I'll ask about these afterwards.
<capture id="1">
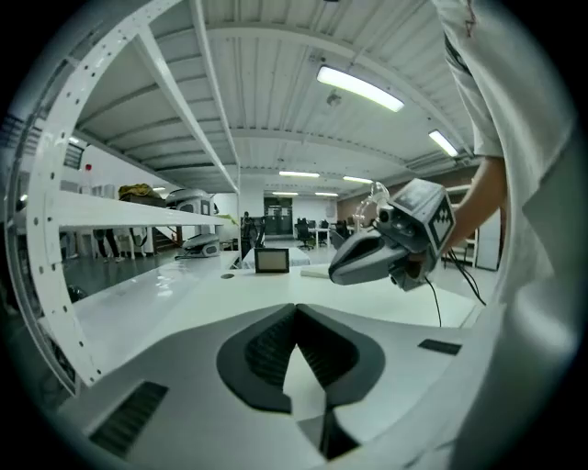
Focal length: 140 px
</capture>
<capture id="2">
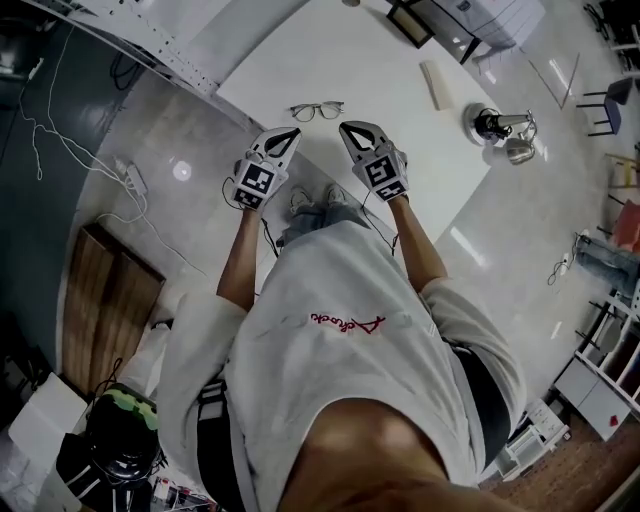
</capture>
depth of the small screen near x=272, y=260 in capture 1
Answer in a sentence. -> I'd say 0.59 meters.
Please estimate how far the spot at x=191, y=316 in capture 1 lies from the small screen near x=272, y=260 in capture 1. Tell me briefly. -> Looks like 0.37 meters.
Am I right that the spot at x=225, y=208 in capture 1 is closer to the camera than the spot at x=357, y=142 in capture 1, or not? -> no
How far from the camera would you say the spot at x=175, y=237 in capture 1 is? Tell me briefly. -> 3.84 meters from the camera.
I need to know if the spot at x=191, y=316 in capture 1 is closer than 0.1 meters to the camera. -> no
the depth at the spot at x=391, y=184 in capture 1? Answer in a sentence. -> Its depth is about 4.73 meters.
